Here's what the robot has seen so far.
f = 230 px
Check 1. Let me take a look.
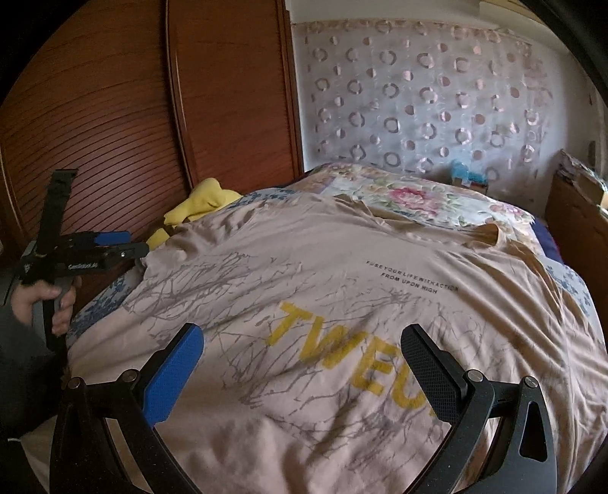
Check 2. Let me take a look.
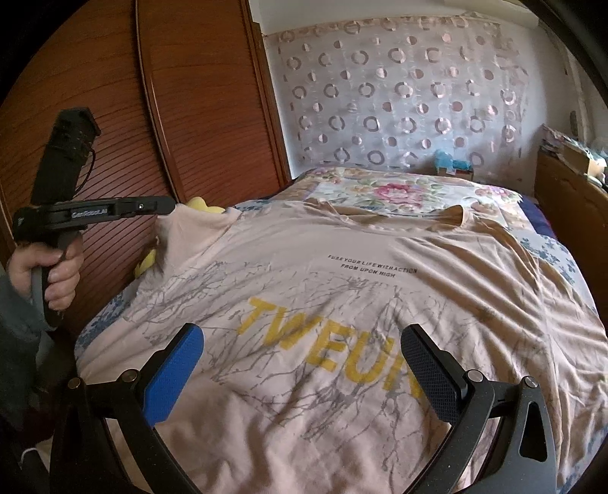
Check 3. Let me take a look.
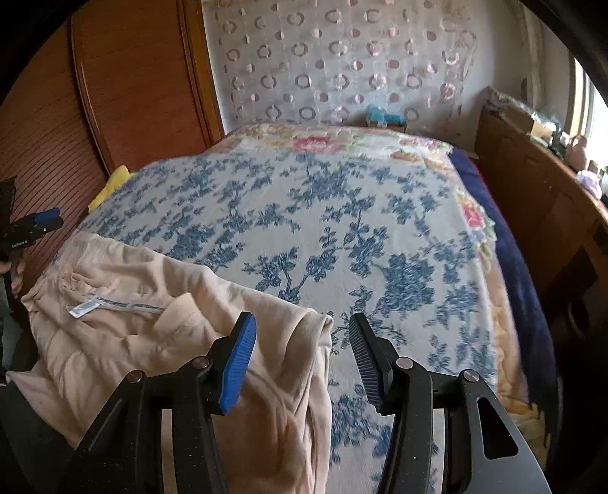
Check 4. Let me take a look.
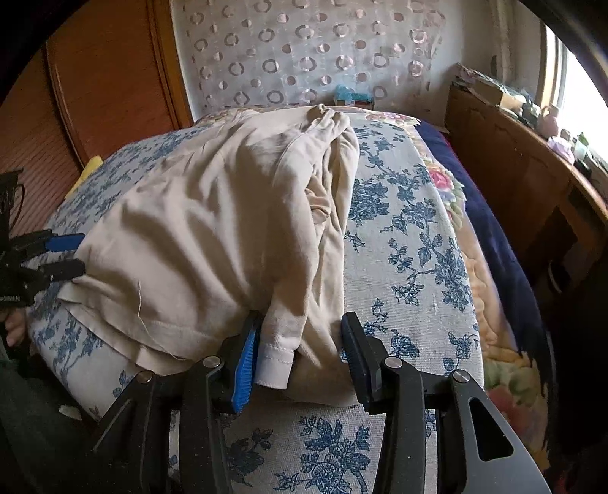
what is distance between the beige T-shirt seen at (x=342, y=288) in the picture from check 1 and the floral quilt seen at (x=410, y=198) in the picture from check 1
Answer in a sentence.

Between the beige T-shirt seen at (x=342, y=288) in the picture from check 1 and the floral quilt seen at (x=410, y=198) in the picture from check 1, the distance is 40.8 in.

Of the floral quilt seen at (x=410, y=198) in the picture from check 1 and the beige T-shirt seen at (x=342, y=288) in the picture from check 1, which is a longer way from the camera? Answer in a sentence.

Between the floral quilt seen at (x=410, y=198) in the picture from check 1 and the beige T-shirt seen at (x=342, y=288) in the picture from check 1, the one lying at greater depth is the floral quilt.

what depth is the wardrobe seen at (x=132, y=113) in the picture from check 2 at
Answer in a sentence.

The wardrobe seen at (x=132, y=113) in the picture from check 2 lies at roughly 23.1 in from the camera.

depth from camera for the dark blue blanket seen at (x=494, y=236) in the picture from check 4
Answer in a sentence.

The distance between the lens and the dark blue blanket seen at (x=494, y=236) in the picture from check 4 is 18.4 in.

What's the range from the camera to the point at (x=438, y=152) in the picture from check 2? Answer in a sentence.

The camera's distance to the point at (x=438, y=152) in the picture from check 2 comes out to 64.6 in.

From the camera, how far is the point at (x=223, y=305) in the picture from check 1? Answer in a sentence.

The distance from the camera to the point at (x=223, y=305) in the picture from check 1 is 12.2 in.

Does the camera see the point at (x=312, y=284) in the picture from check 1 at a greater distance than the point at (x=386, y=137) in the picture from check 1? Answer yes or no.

no

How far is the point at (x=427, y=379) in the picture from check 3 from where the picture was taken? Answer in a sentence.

Seen from the camera, the point at (x=427, y=379) in the picture from check 3 lies at a depth of 2.5 in.

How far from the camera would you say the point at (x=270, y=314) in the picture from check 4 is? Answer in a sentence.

The point at (x=270, y=314) in the picture from check 4 has a depth from the camera of 4.0 in.

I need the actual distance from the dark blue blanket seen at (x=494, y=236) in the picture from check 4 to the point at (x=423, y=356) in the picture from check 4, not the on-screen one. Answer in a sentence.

The 3D distance between the dark blue blanket seen at (x=494, y=236) in the picture from check 4 and the point at (x=423, y=356) in the picture from check 4 comes to 23.2 in.

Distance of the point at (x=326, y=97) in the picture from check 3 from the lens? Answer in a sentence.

Measured from the camera, the point at (x=326, y=97) in the picture from check 3 is 66.6 in away.

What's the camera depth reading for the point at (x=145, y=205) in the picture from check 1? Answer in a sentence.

The point at (x=145, y=205) in the picture from check 1 sits 29.6 in from the camera.

